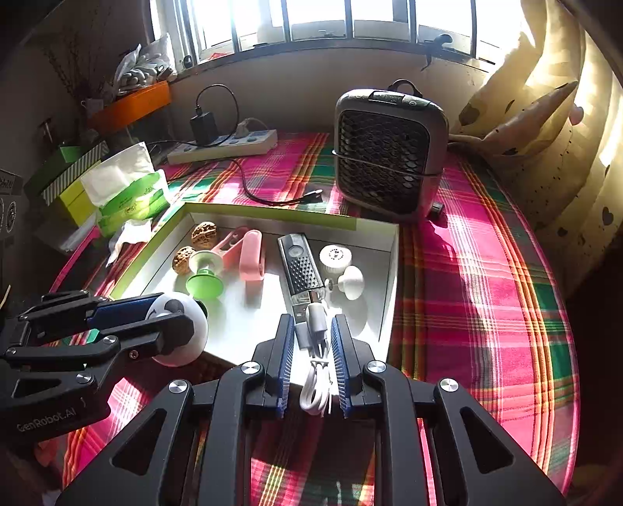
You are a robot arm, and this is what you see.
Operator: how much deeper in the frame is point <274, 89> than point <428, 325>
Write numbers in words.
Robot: eleven inches
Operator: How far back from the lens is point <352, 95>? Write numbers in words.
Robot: seven inches
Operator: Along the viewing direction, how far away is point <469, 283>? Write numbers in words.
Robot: seven inches
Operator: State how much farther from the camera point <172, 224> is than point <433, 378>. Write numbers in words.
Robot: four inches
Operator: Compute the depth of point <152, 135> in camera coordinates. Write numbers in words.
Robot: twenty inches
